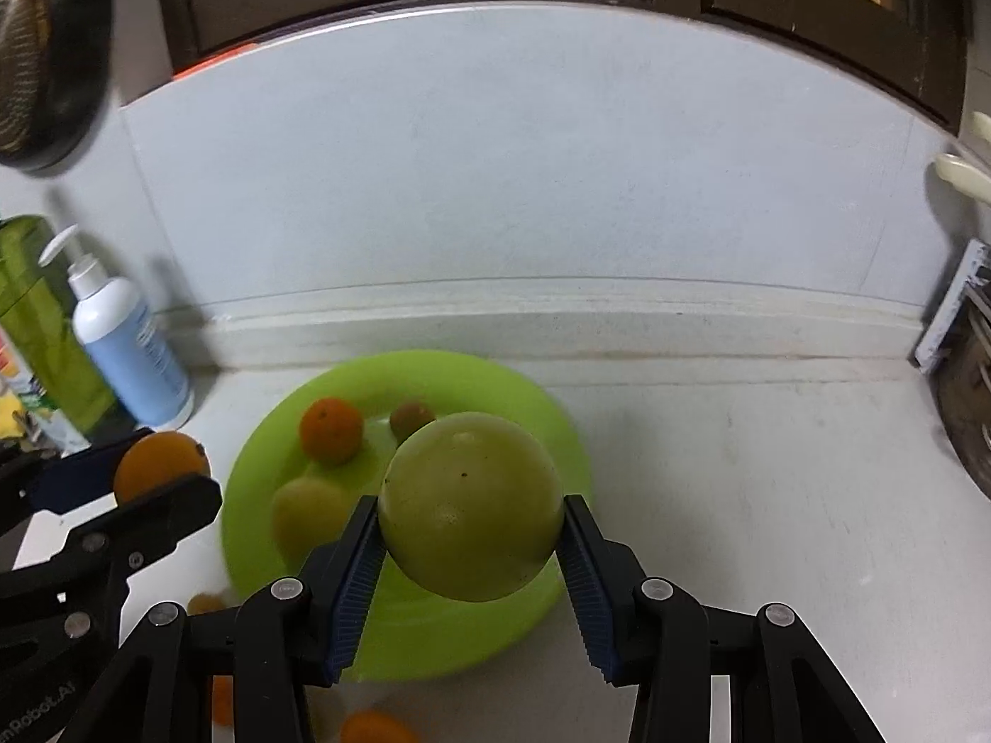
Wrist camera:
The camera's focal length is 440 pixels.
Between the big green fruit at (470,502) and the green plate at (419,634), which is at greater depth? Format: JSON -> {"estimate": "green plate"}
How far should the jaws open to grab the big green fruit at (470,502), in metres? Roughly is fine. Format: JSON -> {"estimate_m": 0.04}
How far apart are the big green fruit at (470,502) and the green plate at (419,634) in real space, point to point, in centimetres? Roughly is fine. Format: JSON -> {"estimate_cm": 14}
